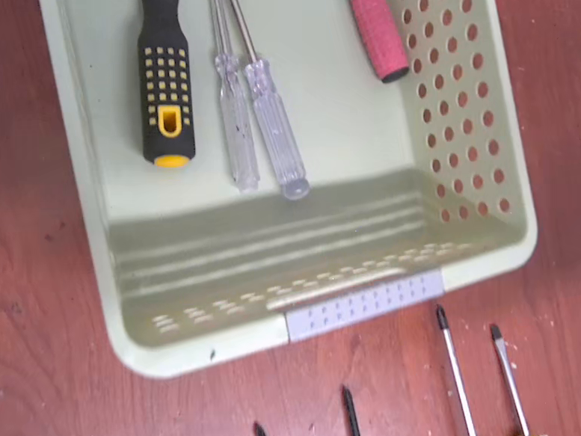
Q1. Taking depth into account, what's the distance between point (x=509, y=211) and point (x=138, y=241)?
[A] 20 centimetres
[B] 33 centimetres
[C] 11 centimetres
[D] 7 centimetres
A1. [A]

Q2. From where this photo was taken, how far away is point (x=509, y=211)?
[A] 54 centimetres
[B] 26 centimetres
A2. [B]

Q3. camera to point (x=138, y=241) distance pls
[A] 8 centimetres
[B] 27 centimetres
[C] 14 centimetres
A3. [B]

